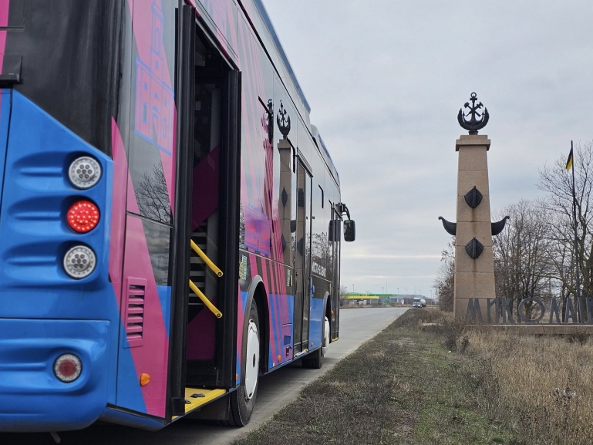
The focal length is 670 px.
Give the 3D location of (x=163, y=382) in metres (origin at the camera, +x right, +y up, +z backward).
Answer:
(-0.80, -0.97, -4.07)

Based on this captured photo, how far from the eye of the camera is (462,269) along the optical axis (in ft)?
90.2

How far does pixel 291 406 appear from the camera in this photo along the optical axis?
757cm

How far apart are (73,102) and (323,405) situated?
5.09 metres

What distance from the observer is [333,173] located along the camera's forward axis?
13785 millimetres

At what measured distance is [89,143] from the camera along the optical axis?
11.2 feet

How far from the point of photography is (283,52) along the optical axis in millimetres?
8238

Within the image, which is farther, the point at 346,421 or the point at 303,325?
the point at 303,325

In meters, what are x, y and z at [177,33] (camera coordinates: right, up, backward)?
(-0.78, 1.24, -4.37)

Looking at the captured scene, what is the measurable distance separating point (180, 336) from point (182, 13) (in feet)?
7.02

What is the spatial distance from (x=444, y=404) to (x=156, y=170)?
527 centimetres

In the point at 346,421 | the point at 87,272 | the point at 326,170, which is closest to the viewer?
the point at 87,272

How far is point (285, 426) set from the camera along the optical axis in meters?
6.34

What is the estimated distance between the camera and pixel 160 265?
403 cm

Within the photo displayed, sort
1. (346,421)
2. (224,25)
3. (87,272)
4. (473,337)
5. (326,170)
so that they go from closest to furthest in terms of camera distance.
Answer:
1. (87,272)
2. (224,25)
3. (346,421)
4. (326,170)
5. (473,337)

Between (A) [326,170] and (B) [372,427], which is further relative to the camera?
(A) [326,170]

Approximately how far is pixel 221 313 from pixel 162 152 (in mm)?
1858

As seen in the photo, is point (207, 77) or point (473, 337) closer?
point (207, 77)

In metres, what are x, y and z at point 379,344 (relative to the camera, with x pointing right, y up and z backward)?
(2.21, -3.27, -17.95)

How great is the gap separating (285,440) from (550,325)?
850 inches

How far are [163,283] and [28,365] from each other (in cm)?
100

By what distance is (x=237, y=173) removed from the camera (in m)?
5.67

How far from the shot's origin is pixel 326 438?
5824mm
